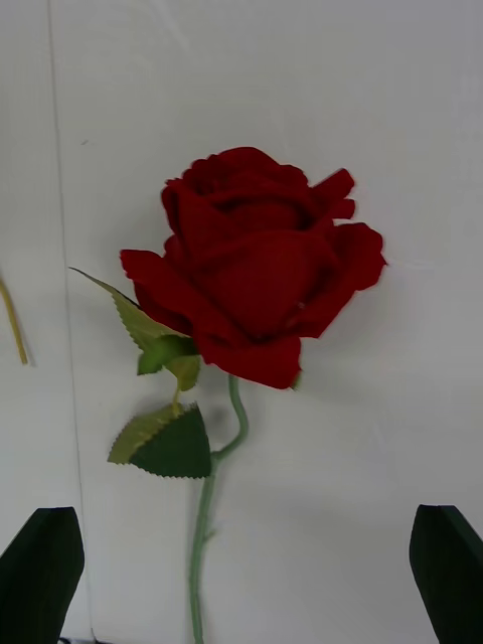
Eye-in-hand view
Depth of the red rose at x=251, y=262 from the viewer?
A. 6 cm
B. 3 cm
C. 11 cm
C.
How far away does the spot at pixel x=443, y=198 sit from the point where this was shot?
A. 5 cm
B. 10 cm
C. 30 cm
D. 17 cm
D.
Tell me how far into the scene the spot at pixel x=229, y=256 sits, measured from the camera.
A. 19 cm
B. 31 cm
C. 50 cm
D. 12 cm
D.
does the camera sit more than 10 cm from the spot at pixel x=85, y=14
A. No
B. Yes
B.
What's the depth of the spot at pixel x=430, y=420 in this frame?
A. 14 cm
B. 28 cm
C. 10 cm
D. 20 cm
D.
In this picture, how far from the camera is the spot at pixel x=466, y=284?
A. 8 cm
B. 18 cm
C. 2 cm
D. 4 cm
B.
